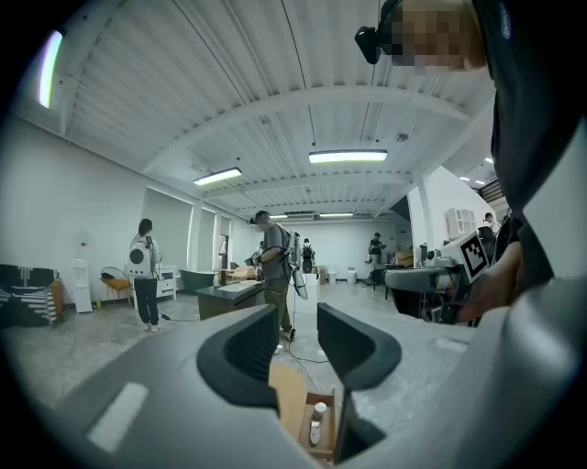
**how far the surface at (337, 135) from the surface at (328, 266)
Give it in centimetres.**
436

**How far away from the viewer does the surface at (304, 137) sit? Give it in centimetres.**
186

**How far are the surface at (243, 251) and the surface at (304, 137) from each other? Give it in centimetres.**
461

